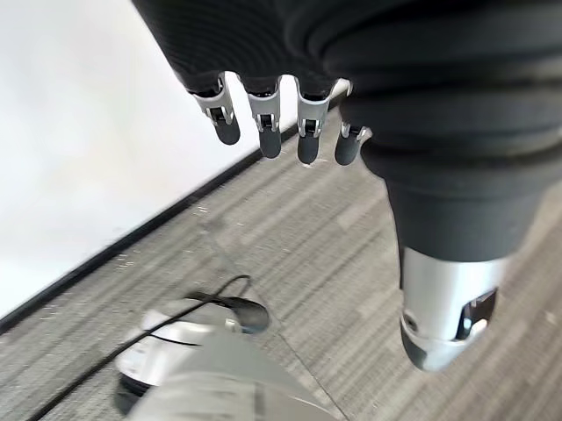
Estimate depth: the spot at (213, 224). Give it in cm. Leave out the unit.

62.6

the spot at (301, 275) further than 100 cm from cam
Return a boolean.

False

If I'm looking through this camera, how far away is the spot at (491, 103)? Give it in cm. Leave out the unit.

4.2

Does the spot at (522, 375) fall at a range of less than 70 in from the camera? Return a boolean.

True

